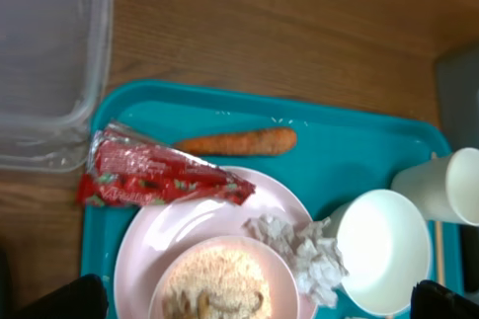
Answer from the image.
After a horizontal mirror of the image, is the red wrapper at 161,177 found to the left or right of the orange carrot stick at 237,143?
right
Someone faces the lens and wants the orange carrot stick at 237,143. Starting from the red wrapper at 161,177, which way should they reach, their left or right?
left
